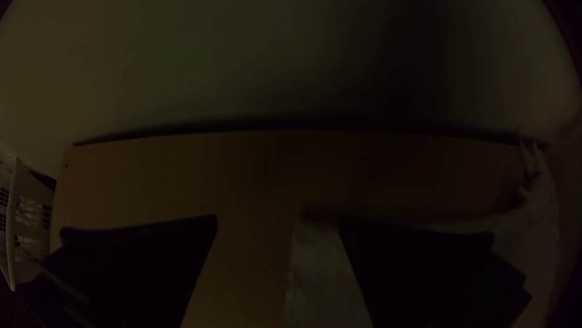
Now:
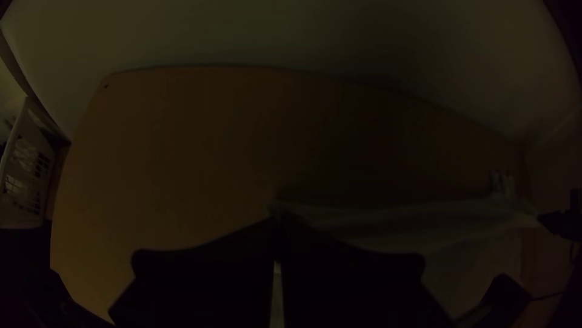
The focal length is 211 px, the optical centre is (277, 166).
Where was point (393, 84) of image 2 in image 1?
[444, 113]
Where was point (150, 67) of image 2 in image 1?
[103, 134]
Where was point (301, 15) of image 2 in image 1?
[286, 24]
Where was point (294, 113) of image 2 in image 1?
[293, 217]
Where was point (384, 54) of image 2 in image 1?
[437, 75]
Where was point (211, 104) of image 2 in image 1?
[169, 207]
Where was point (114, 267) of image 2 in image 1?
out of view
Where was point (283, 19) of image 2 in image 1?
[253, 38]
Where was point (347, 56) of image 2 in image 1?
[379, 84]
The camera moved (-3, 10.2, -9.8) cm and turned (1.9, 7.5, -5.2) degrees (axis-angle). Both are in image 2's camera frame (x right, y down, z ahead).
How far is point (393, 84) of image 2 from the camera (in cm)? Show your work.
Same point in image 1: (444, 113)
Lens distortion: too large to triangulate
Depth by eye ≈ 29.5 cm
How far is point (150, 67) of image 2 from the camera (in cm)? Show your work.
Same point in image 1: (103, 134)
Lens distortion: too large to triangulate
Depth by eye ≈ 25.8 cm
